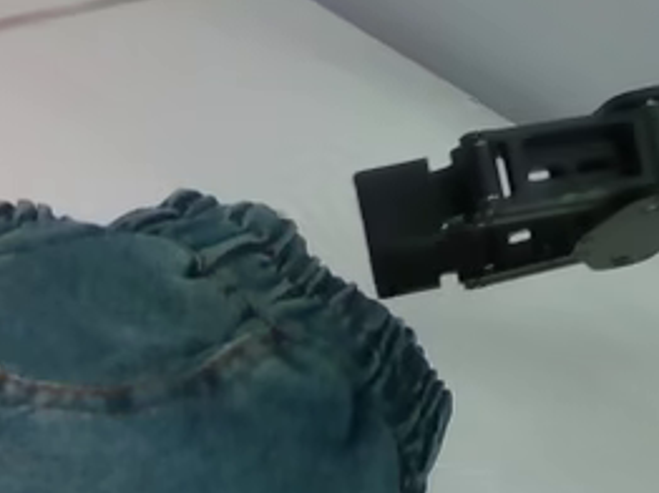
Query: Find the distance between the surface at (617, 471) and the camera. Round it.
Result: 18 inches from the camera.
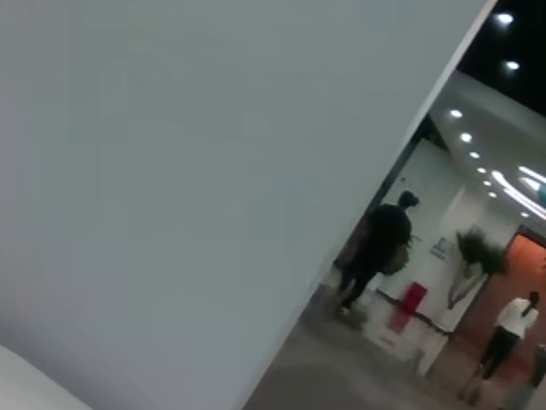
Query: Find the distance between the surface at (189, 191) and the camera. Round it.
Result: 34 inches from the camera.
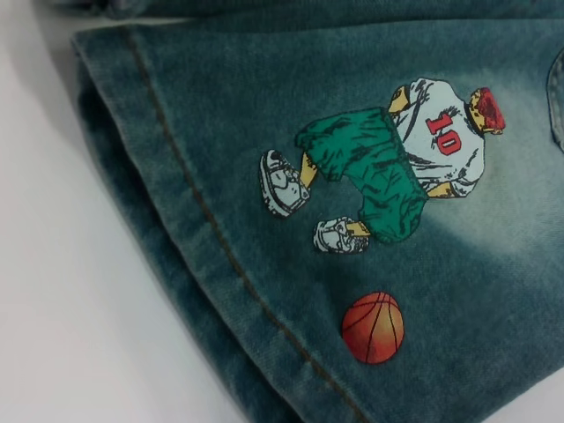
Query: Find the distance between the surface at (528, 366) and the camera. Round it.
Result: 9 inches from the camera.
